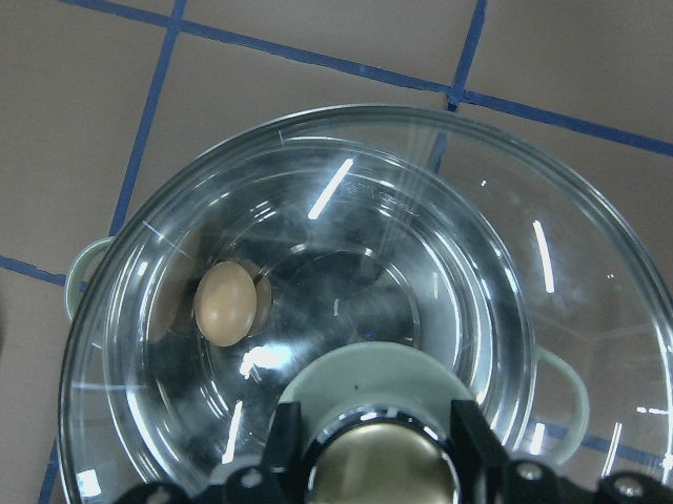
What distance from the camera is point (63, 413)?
0.667ft

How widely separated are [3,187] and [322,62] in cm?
29.9

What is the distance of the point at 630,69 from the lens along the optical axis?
14.93 inches

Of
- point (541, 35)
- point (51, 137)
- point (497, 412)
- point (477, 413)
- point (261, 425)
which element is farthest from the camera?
point (51, 137)

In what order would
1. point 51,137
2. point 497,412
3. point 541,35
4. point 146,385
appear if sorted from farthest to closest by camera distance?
point 51,137
point 541,35
point 497,412
point 146,385

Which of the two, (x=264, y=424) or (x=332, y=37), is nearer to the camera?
(x=264, y=424)

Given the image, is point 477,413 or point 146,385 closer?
point 477,413

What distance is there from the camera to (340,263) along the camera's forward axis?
329mm

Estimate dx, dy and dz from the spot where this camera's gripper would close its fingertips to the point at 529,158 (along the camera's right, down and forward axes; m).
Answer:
(0.069, -0.099, 0.047)

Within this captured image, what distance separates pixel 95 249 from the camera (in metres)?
0.297

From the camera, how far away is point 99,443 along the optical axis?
0.699 feet

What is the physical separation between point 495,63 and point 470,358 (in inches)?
9.41

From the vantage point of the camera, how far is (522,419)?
27.2 cm

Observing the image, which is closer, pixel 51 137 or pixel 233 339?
pixel 233 339

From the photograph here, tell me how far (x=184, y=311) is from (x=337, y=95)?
0.705 feet

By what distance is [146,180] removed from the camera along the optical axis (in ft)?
1.355

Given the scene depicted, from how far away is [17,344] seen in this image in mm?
422

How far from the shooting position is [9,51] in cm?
42.6

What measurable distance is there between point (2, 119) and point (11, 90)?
2.6cm

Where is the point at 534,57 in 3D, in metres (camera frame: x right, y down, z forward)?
(0.152, -0.153, 0.386)

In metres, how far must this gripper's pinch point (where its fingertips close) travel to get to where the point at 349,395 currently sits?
0.018

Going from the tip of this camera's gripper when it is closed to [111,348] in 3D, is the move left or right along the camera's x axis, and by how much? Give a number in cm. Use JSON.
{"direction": "left", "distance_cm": 11.5}

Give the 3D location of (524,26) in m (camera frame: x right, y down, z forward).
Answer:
(0.145, -0.178, 0.387)

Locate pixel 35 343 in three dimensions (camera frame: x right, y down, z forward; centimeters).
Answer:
(-26.7, 8.2, 42.0)

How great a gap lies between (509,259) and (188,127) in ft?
0.944

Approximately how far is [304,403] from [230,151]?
11.3 centimetres

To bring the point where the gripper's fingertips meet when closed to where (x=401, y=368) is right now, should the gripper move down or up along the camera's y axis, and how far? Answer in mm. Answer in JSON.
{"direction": "up", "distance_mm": 20}
